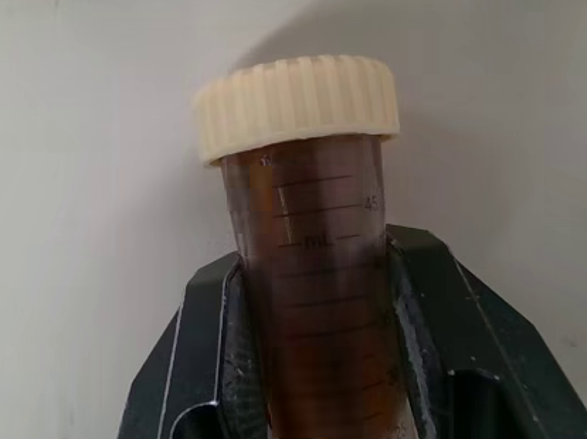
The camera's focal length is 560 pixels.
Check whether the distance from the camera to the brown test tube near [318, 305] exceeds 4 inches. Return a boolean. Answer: False
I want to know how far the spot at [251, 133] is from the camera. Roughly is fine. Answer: Its depth is about 3 inches.
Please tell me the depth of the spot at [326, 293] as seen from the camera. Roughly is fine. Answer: 3 inches from the camera.
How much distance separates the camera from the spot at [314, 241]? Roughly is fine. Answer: It's 3 inches away.
